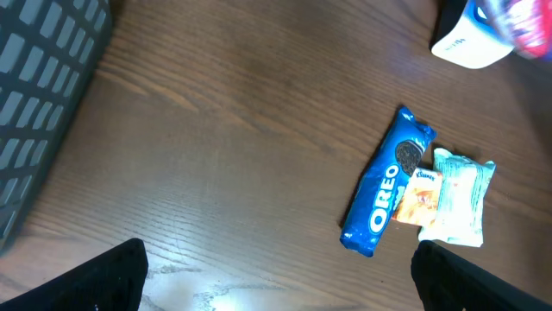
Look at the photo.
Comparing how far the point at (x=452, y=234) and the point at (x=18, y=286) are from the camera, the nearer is the point at (x=18, y=286).
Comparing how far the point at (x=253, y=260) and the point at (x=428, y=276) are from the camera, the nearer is the point at (x=428, y=276).
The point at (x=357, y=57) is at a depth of 38.1cm.
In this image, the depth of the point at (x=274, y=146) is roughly 36.0cm.
